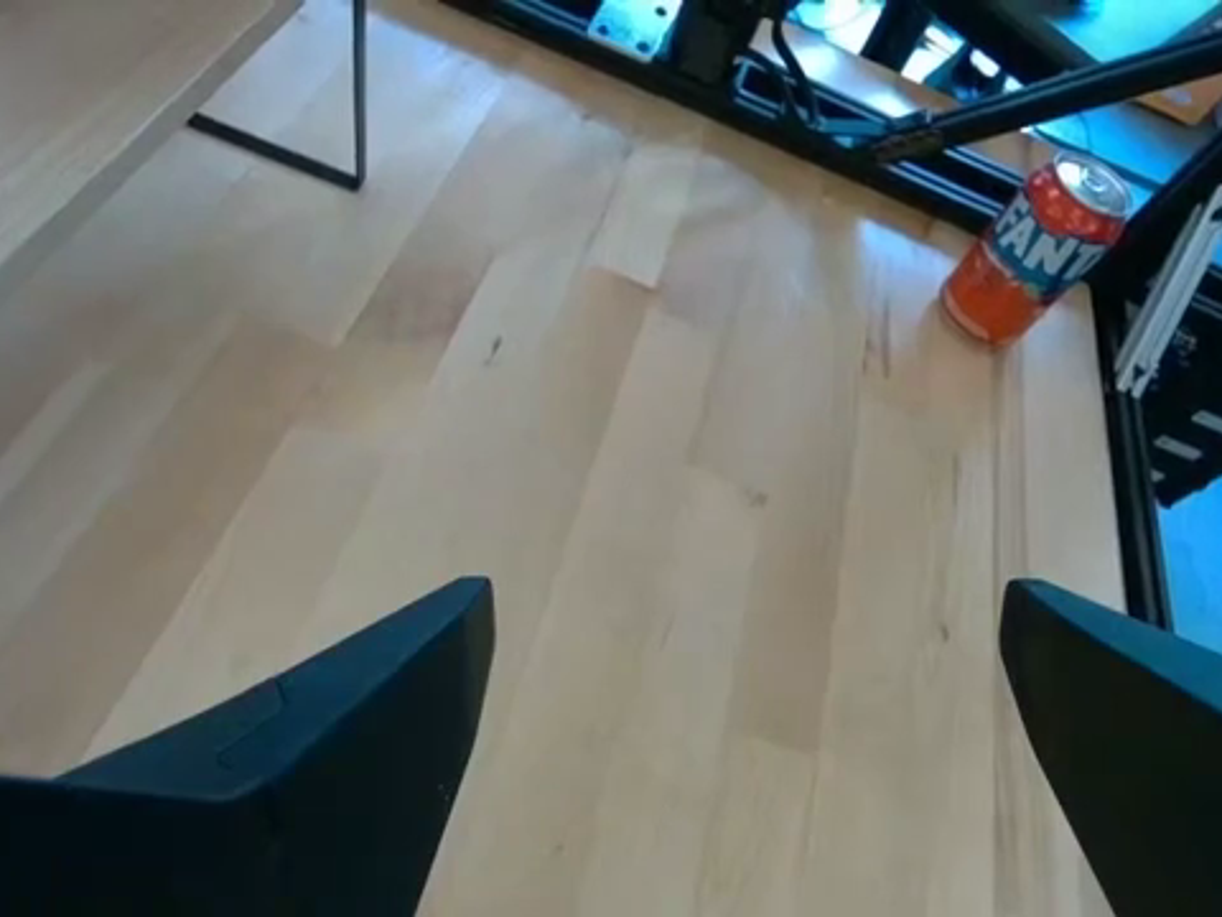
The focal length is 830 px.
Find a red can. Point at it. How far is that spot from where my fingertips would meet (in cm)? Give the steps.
Where the fingertips would meet: pixel (745, 611), depth ≈ 11.0 cm
Red can: pixel (1050, 238), depth ≈ 49.4 cm
Forward = object depth − fingertip depth = 49.4 − 11.0 = 38.4 cm
Right of the fingertips ≈ 21.9 cm
Down from the fingertips ≈ -15.7 cm
Straight-line distance = √(forward² + right² + down²) = √(38.4² + 21.9² + (-15.7)²) = 46.9 cm
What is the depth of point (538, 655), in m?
0.366
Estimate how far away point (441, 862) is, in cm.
31.4
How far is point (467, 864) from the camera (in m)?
0.316
